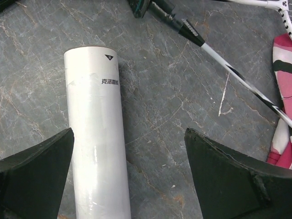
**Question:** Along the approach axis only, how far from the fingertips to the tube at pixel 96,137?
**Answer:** Estimated 3.5 centimetres.

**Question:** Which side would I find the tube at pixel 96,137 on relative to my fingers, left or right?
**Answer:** Pretty sure it's left.

